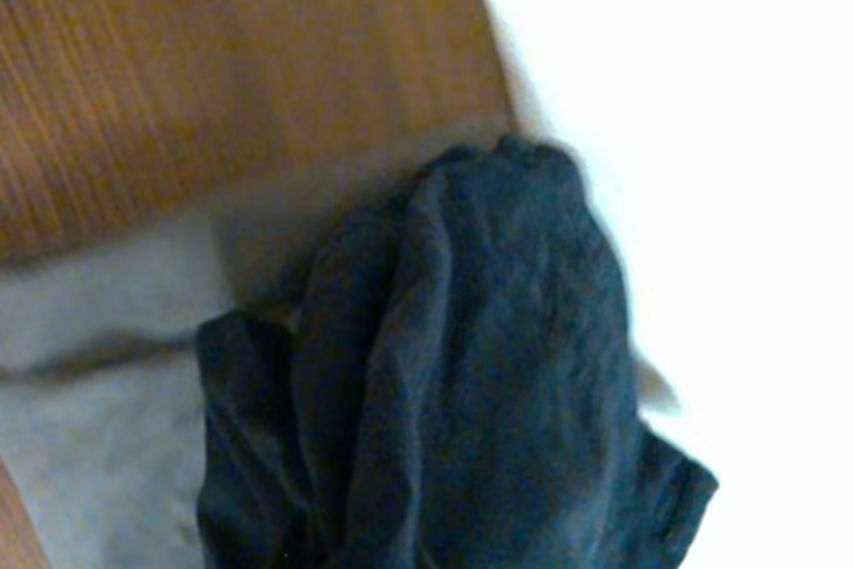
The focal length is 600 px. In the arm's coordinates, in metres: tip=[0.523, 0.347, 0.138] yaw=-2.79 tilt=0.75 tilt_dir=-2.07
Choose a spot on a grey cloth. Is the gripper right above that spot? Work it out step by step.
Grey cloth: at (82, 317)
Going straight down, the gripper lands at: (118, 419)
Error right in the image ≈ -0.015 m
Error up in the image ≈ 0.037 m
Image right, in the arm's axes = (cos(yaw), sin(yaw)) = (cos(-2.79), sin(-2.79)) = (-0.939, -0.344)
Image up, in the arm's axes = (-sin(yaw), cos(yaw)) = (0.344, -0.939)
Move = error right * image right + error up * image up = -0.015 * (-0.939, -0.344) + 0.037 * (0.344, -0.939) = (0.027, -0.030) m
New position = tip + move = (0.523, 0.347) + (0.027, -0.030) = (0.550, 0.317) m
Distance to move = sqrt(0.027^2 + (-0.030)^2) = 0.040 m
Lined up (within 0.02 m)? 0.040 >= 0.02, so no
